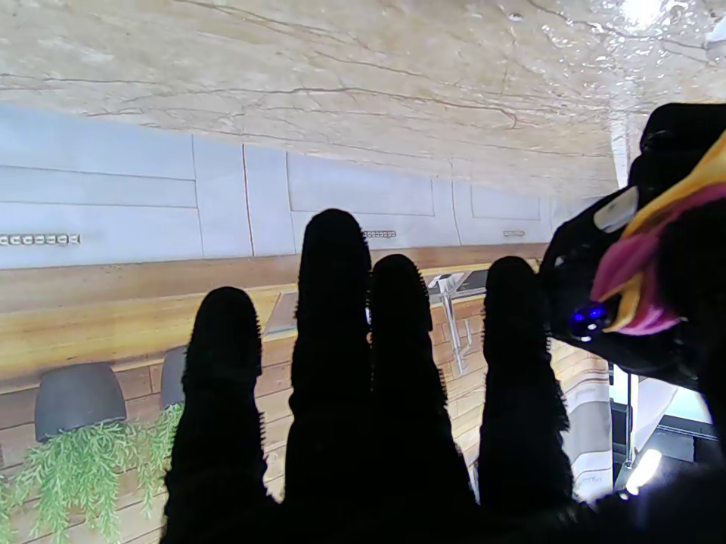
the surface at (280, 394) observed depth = 46cm
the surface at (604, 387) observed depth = 95cm
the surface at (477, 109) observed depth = 32cm
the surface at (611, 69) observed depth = 24cm
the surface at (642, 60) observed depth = 23cm
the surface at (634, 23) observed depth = 19cm
